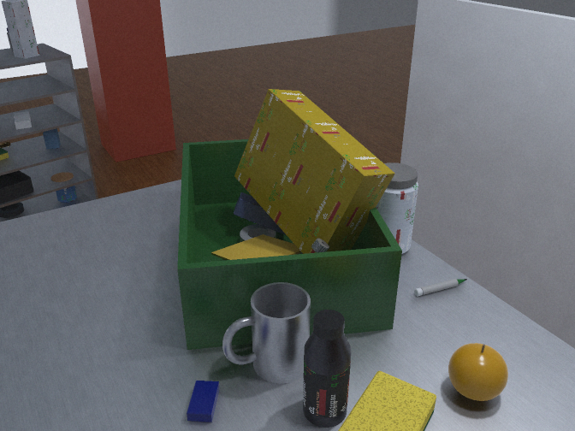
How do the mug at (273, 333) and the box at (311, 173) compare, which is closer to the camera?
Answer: The mug.
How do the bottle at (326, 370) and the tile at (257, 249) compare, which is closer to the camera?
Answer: The bottle.
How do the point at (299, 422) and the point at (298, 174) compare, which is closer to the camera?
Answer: The point at (299, 422).
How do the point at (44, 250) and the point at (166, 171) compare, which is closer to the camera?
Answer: The point at (44, 250).
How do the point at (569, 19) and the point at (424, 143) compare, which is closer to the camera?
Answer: The point at (569, 19).
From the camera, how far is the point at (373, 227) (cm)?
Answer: Approximately 71.6 centimetres.
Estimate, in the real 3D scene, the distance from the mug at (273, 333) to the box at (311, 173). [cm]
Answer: Approximately 23.7 centimetres.
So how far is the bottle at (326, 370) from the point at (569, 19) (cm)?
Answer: Approximately 76.6 centimetres.
